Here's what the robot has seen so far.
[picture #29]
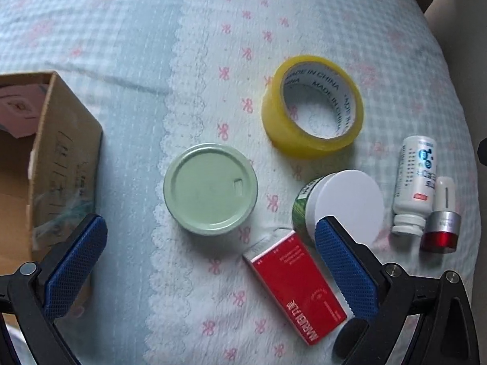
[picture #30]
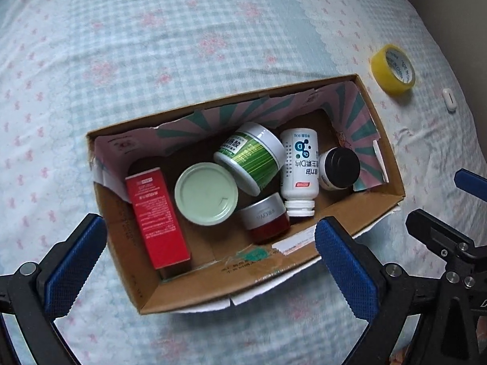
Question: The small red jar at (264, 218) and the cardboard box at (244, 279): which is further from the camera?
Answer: the small red jar

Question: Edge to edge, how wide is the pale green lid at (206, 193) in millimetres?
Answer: 69 mm

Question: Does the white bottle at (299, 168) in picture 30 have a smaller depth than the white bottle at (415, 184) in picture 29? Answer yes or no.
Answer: no

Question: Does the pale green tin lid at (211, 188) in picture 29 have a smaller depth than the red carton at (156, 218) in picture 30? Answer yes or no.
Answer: yes

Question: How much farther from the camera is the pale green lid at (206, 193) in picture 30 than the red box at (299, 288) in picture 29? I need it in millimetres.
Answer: 105 mm

